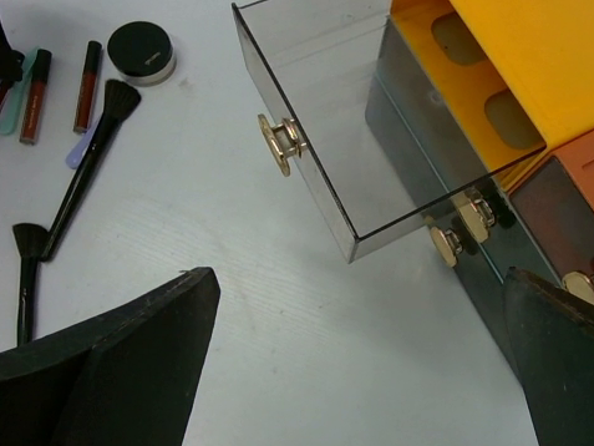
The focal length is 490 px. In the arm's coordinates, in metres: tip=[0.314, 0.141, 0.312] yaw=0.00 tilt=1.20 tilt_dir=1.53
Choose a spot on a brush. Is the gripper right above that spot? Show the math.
Brush: pixel (30, 234)
Spot straight below the gripper: (321, 347)
Offset right in the picture ~ -0.265 m
Offset up in the picture ~ 0.093 m
Picture right, in the arm's axes = (cos(yaw), sin(yaw)) = (cos(0.00), sin(0.00)) = (1.000, 0.000)
Picture up, in the arm's axes = (-sin(yaw), cos(yaw)) = (0.000, 1.000)
Move = offset right * picture right + offset up * picture up = -0.265 * (1.000, 0.000) + 0.093 * (0.000, 1.000) = (-0.265, 0.093) m
Target = tip + move = (0.314, 0.141) + (-0.265, 0.093) = (0.049, 0.234) m
Distance to move = sqrt((-0.265)**2 + 0.093**2) = 0.281 m
Lined up (within 0.02 m)? 0.281 >= 0.02, so no
